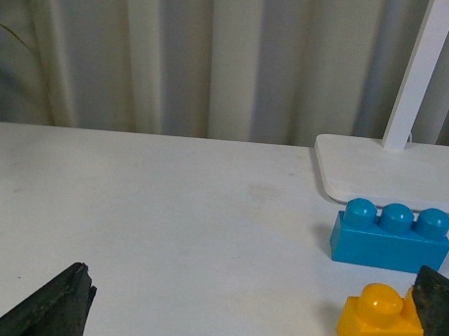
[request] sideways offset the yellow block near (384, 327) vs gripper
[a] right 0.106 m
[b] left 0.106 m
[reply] a
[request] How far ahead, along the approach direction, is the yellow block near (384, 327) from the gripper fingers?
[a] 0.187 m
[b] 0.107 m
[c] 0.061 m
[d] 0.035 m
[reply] b
